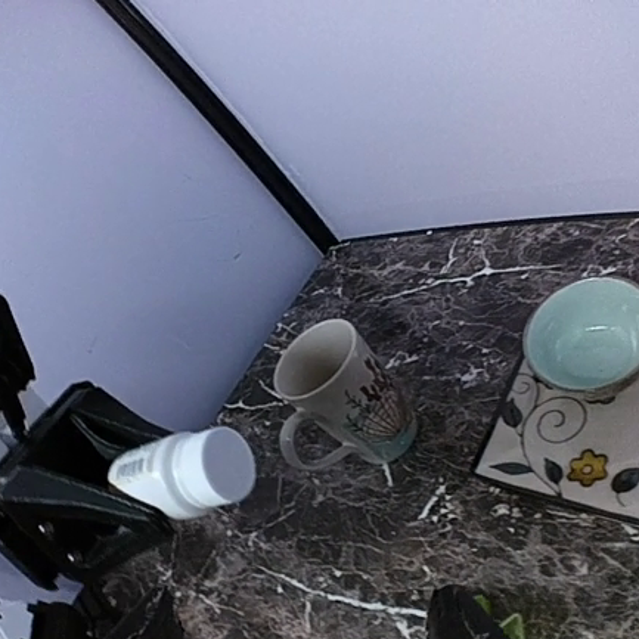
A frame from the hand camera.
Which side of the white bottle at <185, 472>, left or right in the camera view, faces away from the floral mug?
left
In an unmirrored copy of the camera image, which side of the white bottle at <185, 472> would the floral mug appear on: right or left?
right
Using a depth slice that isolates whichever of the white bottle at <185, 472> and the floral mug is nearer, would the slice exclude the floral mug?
yes
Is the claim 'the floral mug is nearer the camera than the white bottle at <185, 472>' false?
yes
